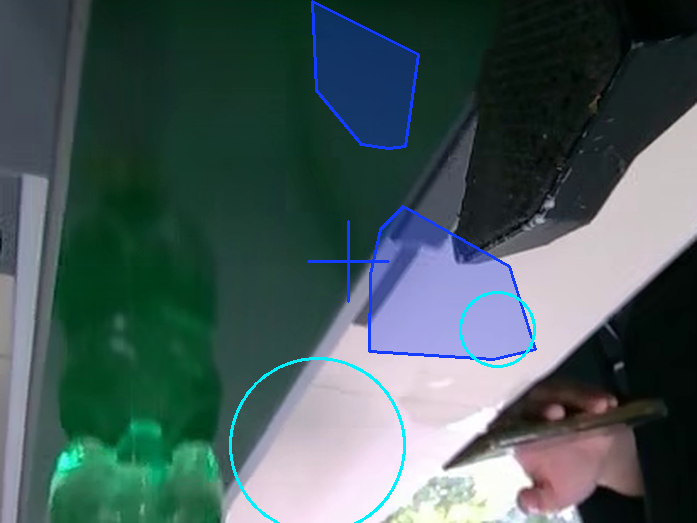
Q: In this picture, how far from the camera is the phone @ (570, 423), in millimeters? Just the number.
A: 492
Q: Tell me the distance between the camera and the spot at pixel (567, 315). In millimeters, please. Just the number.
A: 395
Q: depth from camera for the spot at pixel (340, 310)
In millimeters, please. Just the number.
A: 183
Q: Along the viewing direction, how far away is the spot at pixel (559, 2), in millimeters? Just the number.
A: 70
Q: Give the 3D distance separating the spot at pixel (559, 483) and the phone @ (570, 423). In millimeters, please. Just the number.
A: 88
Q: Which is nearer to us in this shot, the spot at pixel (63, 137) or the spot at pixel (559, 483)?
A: spot at pixel (63, 137)
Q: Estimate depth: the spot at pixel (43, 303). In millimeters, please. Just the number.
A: 159
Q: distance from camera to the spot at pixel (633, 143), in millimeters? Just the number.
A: 69
